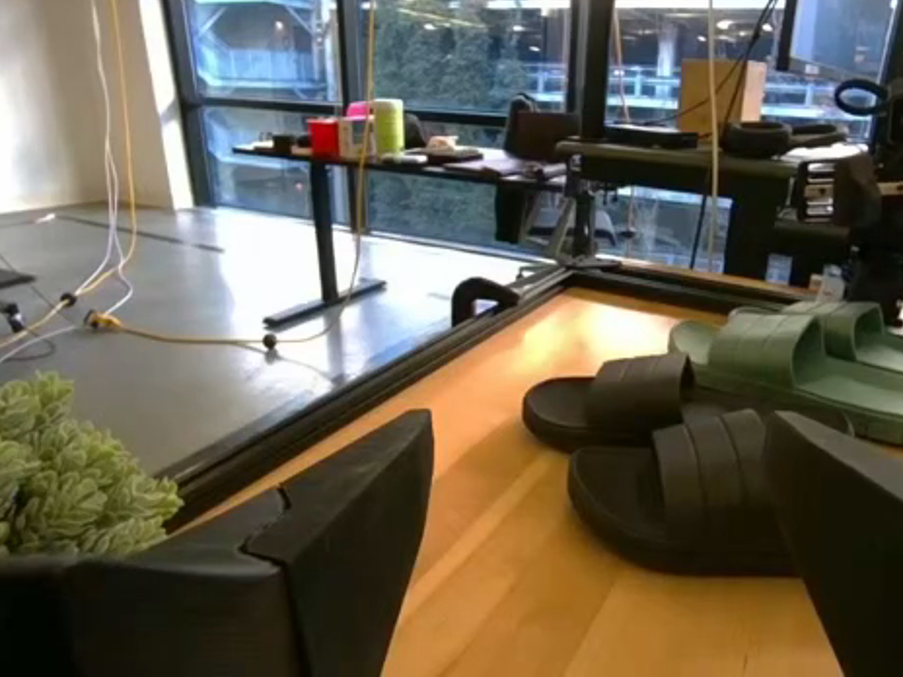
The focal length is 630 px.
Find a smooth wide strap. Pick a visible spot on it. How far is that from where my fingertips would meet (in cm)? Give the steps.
Where the fingertips would meet: pixel (605, 443), depth ≈ 11.0 cm
Smooth wide strap: pixel (639, 386), depth ≈ 45.0 cm
Forward = object depth - fingertip depth = 45.0 - 11.0 = 34.0 cm
Right of the fingertips ≈ 5.5 cm
Down from the fingertips ≈ 1.8 cm
Distance = √(forward² + right² + down²) = √(34.0² + 5.5² + 1.8²) = 34.5 cm
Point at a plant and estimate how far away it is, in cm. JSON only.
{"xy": [32, 483], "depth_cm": 21.5}
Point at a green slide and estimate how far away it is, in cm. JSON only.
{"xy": [759, 356], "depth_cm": 53.7}
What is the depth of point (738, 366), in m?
0.545
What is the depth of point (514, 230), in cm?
323.1
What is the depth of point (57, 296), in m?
3.229
